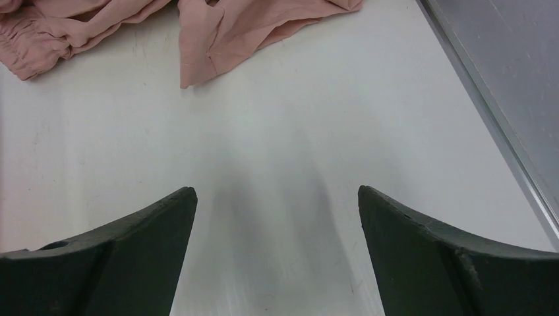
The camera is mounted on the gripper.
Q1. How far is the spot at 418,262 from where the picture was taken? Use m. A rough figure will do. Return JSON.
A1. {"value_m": 0.09}

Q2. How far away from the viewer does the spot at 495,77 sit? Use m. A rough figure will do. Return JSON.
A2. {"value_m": 0.28}

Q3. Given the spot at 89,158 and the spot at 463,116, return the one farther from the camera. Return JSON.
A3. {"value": "spot at 463,116"}

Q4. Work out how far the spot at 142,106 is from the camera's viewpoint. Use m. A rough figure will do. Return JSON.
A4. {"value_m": 0.20}

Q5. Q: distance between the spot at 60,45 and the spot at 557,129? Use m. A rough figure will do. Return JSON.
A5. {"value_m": 0.41}

